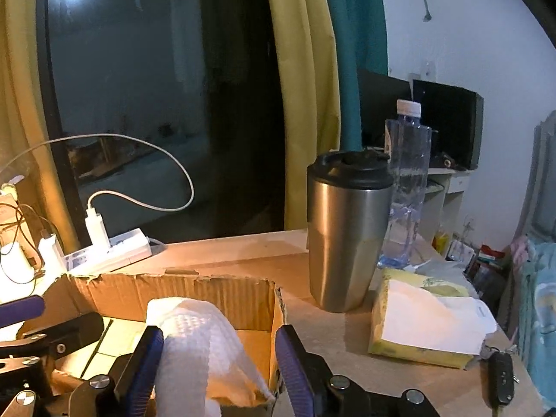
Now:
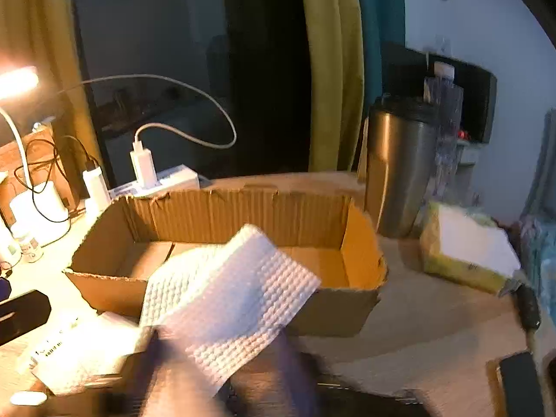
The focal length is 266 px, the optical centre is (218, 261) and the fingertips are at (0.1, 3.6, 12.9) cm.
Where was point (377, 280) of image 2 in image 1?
[275, 390]
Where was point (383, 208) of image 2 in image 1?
[325, 283]
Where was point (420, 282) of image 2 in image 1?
[362, 367]
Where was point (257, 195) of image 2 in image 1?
[178, 281]
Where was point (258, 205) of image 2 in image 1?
[181, 290]
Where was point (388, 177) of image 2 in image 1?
[329, 252]
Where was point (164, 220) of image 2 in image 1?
[101, 298]
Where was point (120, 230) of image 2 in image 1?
[64, 303]
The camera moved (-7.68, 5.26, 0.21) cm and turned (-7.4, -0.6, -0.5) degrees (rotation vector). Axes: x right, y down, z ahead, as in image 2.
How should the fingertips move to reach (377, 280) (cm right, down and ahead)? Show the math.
Same point in image 1: (275, 390)
Lens distortion: too large to triangulate
Depth ≈ 16.6 cm
Right of the camera ≈ 11.4 cm
Down from the camera ≈ 1.3 cm
From the fingertips = (right, down, depth) - fingertips = (11.4, 1.3, 16.6) - (0.1, 3.6, 12.9) = (11.3, -2.3, 3.7) cm
Would the fingertips close on that exact spot? no
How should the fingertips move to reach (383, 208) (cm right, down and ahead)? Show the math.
Same point in image 1: (325, 283)
Lens distortion: too large to triangulate
Depth ≈ 26.9 cm
Right of the camera ≈ 19.7 cm
Down from the camera ≈ -6.4 cm
From the fingertips = (right, down, depth) - fingertips = (19.7, -6.4, 26.9) - (0.1, 3.6, 12.9) = (19.6, -10.0, 14.0) cm
Would the fingertips close on that exact spot? no
